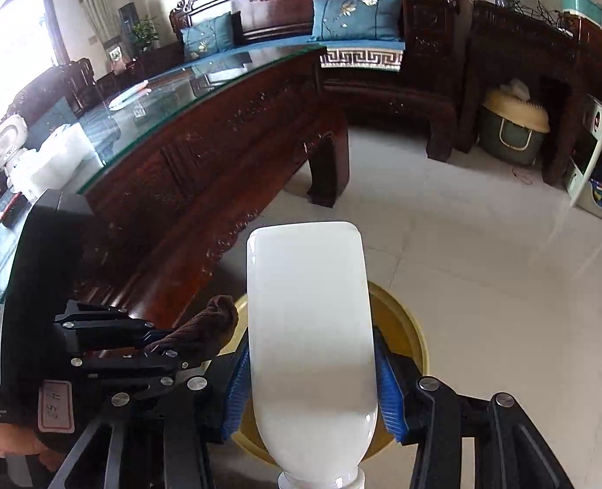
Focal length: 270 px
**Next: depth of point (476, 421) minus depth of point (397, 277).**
Around -0.609 m.

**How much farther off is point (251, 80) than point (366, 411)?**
Around 0.307 m.

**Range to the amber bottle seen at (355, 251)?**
I don't see an amber bottle.

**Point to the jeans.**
This photo doesn't show any jeans.

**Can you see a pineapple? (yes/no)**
No.

